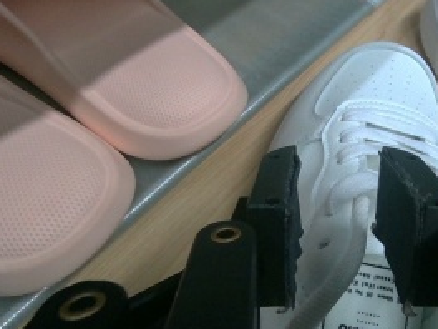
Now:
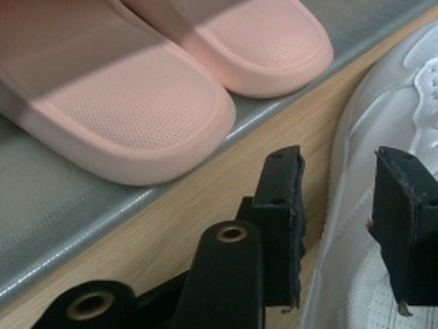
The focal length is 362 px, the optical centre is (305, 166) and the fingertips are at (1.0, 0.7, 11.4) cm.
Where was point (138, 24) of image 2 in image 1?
[13, 95]
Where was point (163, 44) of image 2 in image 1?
[43, 116]
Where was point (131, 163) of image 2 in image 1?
[6, 275]
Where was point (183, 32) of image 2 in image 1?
[69, 96]
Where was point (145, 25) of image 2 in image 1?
[22, 95]
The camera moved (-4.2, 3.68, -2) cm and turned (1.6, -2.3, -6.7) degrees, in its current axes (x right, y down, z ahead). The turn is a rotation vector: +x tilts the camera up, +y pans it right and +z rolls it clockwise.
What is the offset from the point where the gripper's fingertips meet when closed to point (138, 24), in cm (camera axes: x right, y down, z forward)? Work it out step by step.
In image 1: (13, 95)
Lens distortion: small
With the camera's turn undone = (13, 95) rotated by (-1.6, 2.3, 6.7) degrees = (47, 76)
Shift in x = 47 − 138 = -91 px
Pixels from centre = 47 − 305 = -258 px
Depth = (focal length × move right − pixels from centre × move ahead) ÷ shift = (362 × (-4.2) − (-258) × (-2)) ÷ (-91) = (-1520.4 − 516) ÷ (-91) = -2036.4 ÷ (-91) = 22.4 cm
Right of the camera = (x − centre x) × depth ÷ focal length = (138 − 305) × 22.4 ÷ 362 = -10.3 cm
Down from the camera = (y − centre y) × depth ÷ focal length = (24 − 166) × 22.4 ÷ 362 = -8.8 cm
Offset = (right, down, depth) − fingertips = (-10.3, -8.8, 22.4) − (1.0, 0.7, 11.4) = (-11.3, -9.5, 11.0) cm
Would the fingertips close on that exact spot? no
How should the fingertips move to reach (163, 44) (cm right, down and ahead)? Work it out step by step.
In image 1: (43, 116)
Lens distortion: small
With the camera's turn undone = (43, 116) rotated by (-1.6, 2.3, 6.7) degrees = (72, 99)
Shift in x = 72 − 163 = -91 px
Pixels from centre = 72 − 305 = -233 px
Depth = (focal length × move right − pixels from centre × move ahead) ÷ shift = (362 × (-4.2) − (-233) × (-2)) ÷ (-91) = (-1520.4 − 466) ÷ (-91) = -1986.4 ÷ (-91) = 21.8 cm
Right of the camera ≈ -8.7 cm
Down from the camera ≈ -7.5 cm
Offset = (right, down, depth) − fingertips = (-8.7, -7.5, 21.8) − (1.0, 0.7, 11.4) = (-9.7, -8.2, 10.4) cm
Would the fingertips close on that exact spot? no
